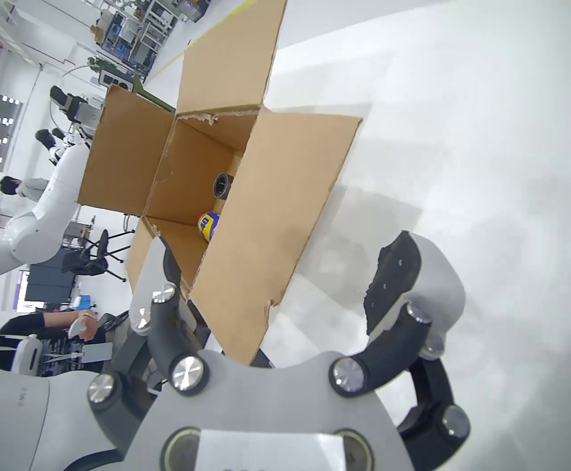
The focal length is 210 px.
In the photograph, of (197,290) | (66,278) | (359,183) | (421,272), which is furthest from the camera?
(66,278)

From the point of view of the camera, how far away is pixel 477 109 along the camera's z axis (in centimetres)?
21.5

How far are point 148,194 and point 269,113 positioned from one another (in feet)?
1.209

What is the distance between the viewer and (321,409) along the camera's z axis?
51mm

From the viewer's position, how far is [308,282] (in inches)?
13.22

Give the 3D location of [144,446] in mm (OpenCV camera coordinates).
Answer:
(-30, 49, 44)

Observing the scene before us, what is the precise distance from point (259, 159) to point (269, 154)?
0.014 meters

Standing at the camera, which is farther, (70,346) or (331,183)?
(70,346)

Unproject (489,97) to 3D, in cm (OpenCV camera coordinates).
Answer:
(23.2, -14.4, 20.8)

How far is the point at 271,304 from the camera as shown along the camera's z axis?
165 mm

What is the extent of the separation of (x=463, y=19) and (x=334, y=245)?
34.3 centimetres

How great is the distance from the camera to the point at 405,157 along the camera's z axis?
0.864 ft

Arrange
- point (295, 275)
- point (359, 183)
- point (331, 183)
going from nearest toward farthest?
point (331, 183)
point (359, 183)
point (295, 275)

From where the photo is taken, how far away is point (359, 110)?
32.3 cm

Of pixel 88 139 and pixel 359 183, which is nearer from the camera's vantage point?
pixel 359 183

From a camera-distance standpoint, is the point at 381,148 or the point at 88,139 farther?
the point at 88,139

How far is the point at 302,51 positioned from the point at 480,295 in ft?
1.771

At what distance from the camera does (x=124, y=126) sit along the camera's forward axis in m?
0.388

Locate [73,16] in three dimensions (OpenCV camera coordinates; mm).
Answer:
(-4468, -4676, 3988)

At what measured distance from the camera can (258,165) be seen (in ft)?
0.672

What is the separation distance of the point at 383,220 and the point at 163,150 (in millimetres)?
443

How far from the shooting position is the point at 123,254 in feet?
10.106

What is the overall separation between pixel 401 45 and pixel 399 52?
0.013 meters
